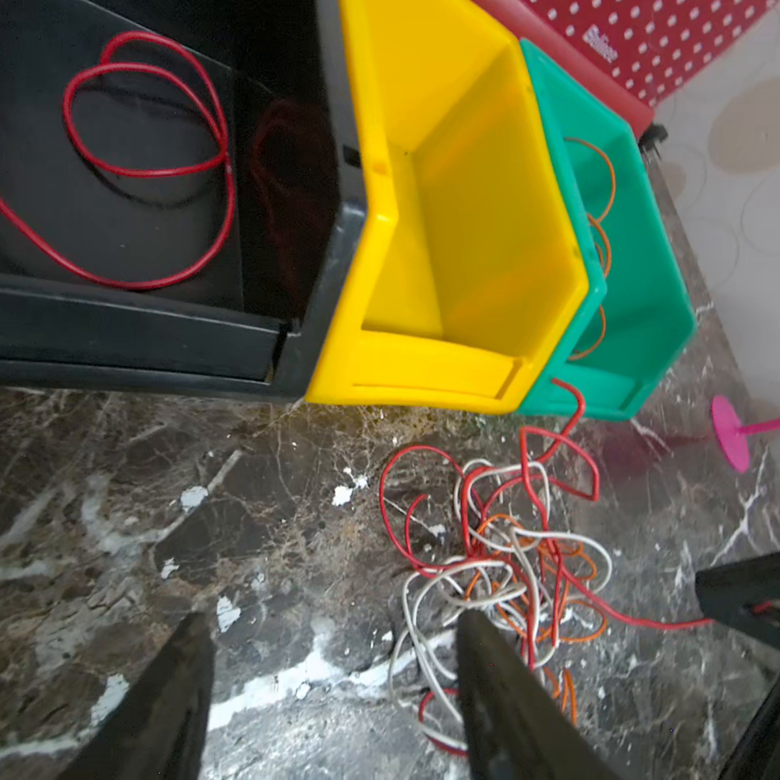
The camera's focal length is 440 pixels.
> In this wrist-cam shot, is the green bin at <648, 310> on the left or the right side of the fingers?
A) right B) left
A
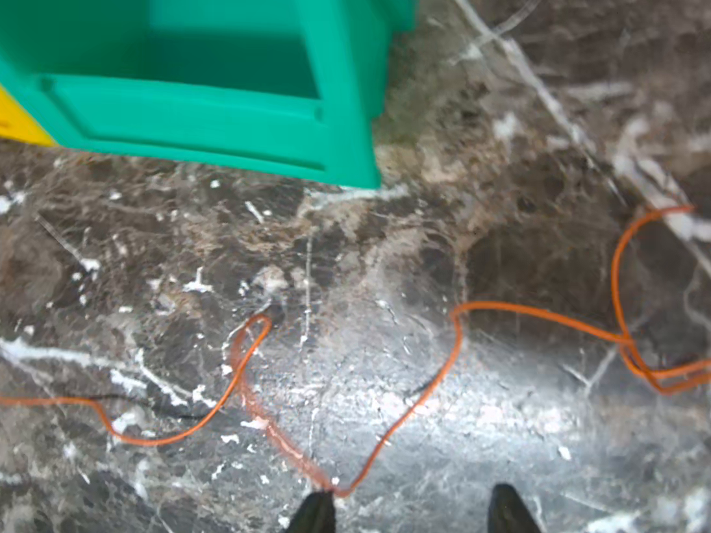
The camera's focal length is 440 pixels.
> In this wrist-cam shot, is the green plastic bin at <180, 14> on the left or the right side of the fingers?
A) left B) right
A
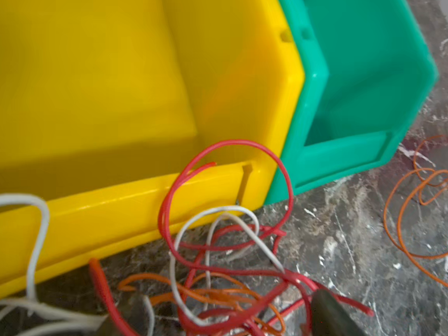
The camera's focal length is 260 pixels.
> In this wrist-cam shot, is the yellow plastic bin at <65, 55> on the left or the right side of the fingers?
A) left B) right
A
